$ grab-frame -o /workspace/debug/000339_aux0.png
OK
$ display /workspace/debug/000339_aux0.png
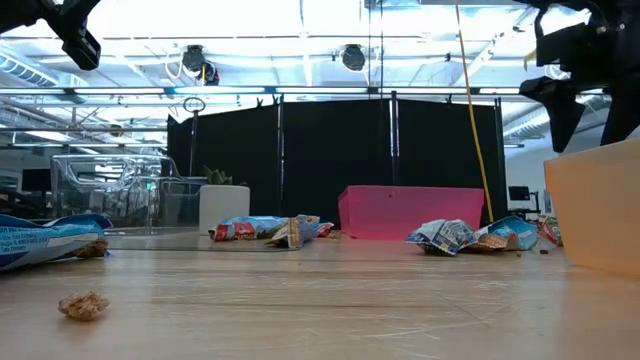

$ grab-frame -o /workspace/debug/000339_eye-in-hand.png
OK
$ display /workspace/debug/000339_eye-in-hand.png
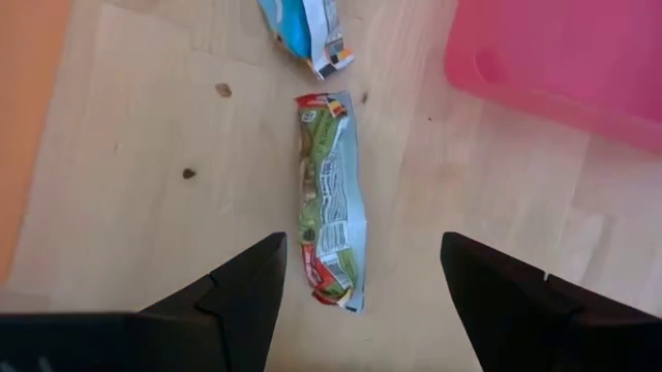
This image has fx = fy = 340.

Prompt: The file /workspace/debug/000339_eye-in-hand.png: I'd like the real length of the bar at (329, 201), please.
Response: ~122 mm

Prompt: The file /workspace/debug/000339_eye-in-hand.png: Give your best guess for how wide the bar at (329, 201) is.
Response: ~38 mm

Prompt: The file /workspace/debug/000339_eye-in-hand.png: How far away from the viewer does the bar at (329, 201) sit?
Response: ~187 mm

